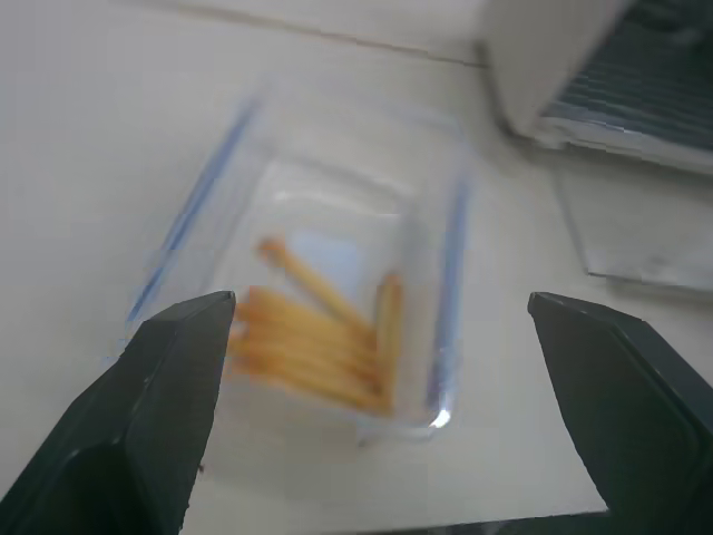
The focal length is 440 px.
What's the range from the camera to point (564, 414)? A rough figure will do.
Approx. 0.09 m
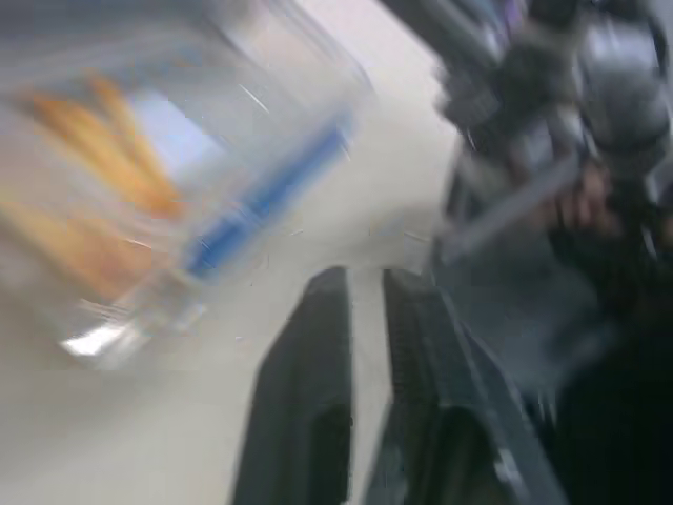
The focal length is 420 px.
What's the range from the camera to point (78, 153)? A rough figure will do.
Approx. 0.19 m
